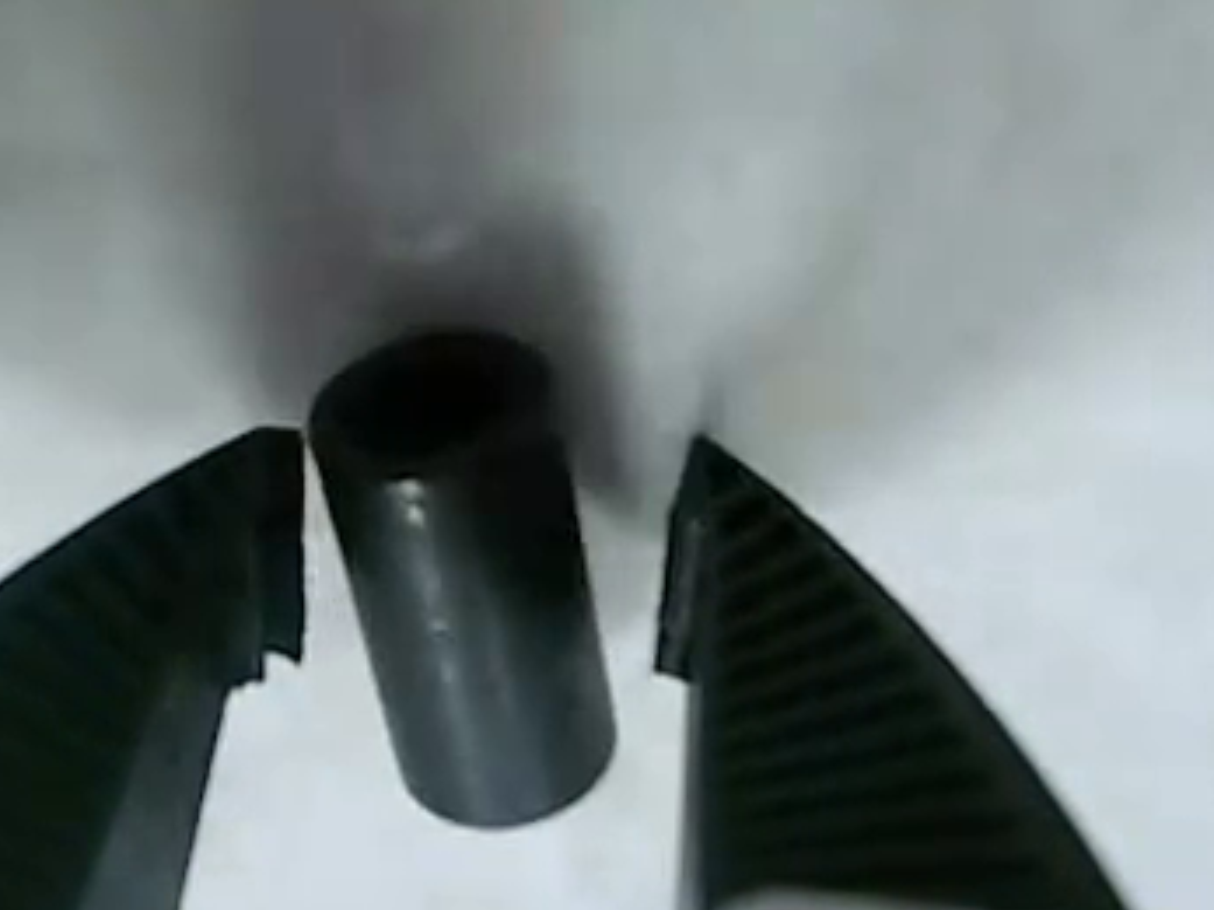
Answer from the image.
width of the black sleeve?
Approximately 0.018 m.

